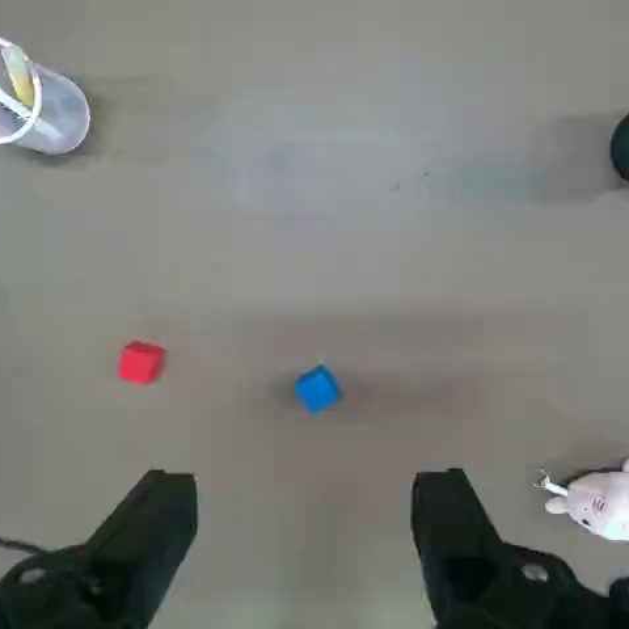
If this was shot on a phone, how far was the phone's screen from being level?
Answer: 10 deg
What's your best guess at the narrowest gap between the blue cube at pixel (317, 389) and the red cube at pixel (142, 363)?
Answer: 0.155 metres
